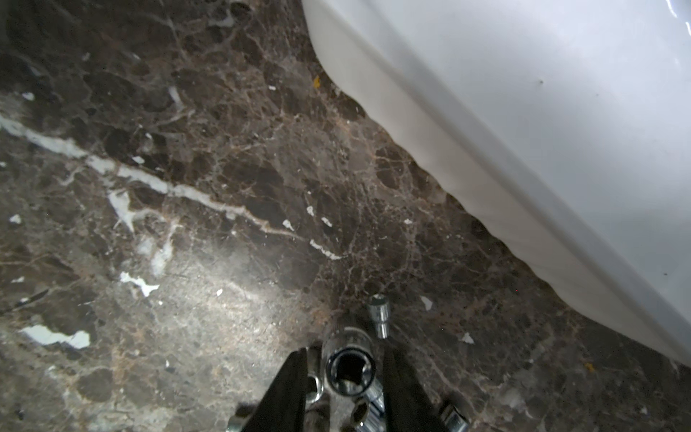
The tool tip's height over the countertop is 2.8cm.
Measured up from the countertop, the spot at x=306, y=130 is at 0.0cm.
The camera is 12.2cm above the countertop.
